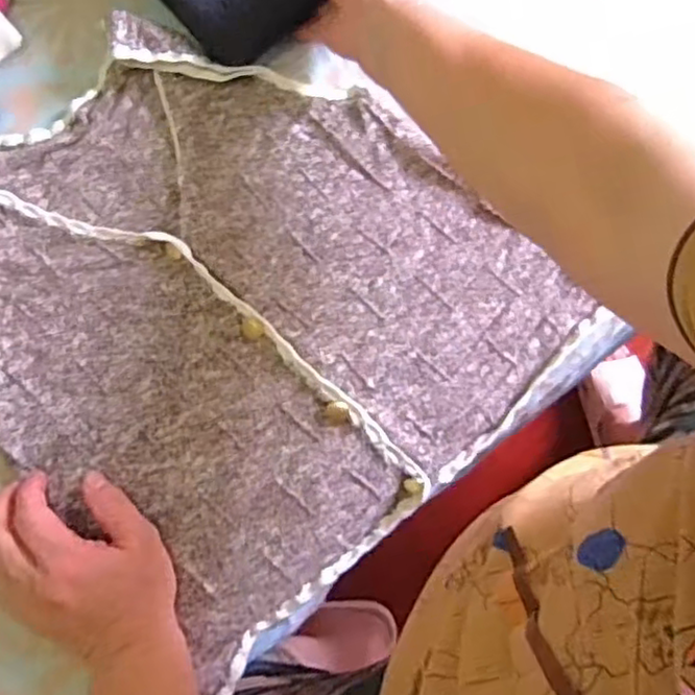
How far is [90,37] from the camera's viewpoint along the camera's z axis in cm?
57.4

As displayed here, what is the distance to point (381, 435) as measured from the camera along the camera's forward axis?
52.4cm

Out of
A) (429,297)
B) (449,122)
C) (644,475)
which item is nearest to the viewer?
(644,475)

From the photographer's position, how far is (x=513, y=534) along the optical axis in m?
0.394

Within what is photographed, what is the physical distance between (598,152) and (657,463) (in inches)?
5.98

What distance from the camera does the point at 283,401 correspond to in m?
0.525

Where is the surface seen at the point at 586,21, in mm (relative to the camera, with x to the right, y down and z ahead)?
(215, -293, 553)

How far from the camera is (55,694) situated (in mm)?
536

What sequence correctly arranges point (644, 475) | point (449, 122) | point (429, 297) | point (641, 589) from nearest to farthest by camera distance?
point (641, 589)
point (644, 475)
point (449, 122)
point (429, 297)

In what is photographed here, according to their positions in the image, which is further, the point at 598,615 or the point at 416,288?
the point at 416,288

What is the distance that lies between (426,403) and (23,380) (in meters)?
0.302

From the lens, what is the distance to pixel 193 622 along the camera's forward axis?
54.0 cm

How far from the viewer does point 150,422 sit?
0.528 meters

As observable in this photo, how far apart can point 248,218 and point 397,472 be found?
228mm

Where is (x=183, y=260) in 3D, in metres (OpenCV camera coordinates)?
(-0.128, -0.072, 0.534)

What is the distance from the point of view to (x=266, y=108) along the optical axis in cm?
54.5

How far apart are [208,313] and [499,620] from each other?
0.301 meters

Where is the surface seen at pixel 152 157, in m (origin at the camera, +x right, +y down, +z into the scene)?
(-0.160, -0.160, 0.548)

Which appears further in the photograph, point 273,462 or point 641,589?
point 273,462

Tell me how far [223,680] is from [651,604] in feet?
1.243

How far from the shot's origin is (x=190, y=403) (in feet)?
1.725

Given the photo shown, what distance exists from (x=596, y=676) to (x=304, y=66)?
474mm
